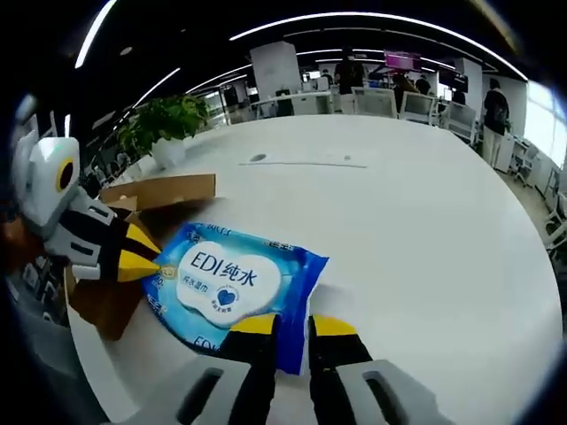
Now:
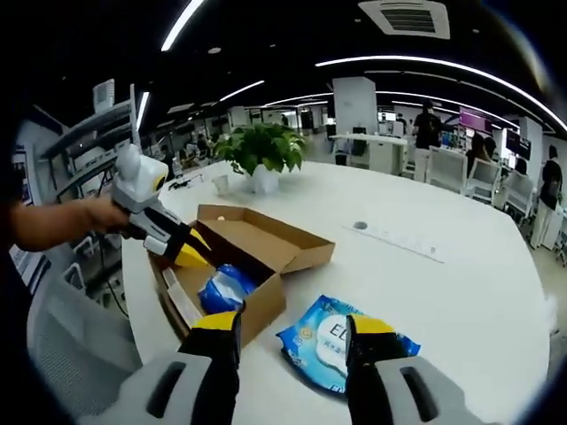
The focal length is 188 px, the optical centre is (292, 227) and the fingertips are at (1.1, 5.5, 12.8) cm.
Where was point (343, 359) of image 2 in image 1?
[204, 297]
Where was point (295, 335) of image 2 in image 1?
[155, 276]
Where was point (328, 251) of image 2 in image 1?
[209, 184]
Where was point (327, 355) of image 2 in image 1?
[185, 294]
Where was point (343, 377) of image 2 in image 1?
[210, 324]
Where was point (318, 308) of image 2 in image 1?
[183, 240]
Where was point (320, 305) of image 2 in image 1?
[185, 235]
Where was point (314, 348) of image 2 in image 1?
[174, 288]
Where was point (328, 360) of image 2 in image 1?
[186, 301]
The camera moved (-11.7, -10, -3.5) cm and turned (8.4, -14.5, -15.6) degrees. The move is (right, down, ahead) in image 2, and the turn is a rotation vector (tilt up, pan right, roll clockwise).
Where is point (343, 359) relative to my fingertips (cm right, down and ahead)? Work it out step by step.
Same point in image 1: (204, 297)
Lens distortion: too large to triangulate
Depth ≈ 18.1 cm
Right of the camera ≈ 6.2 cm
Down from the camera ≈ 16.1 cm
Offset = (right, down, depth) − fingertips = (6.2, 16.1, 18.1) − (1.1, 5.5, 12.8) = (5.1, 10.6, 5.3) cm
If I closed now, would that point be between the fingertips? no
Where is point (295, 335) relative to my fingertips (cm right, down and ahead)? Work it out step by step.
Same point in image 1: (155, 276)
Lens distortion: too large to triangulate
Depth ≈ 21.4 cm
Right of the camera ≈ 0.4 cm
Down from the camera ≈ 13.9 cm
Offset = (right, down, depth) − fingertips = (0.4, 13.9, 21.4) − (1.1, 5.5, 12.8) = (-0.7, 8.4, 8.6) cm
If I closed now, would that point be between the fingertips? no
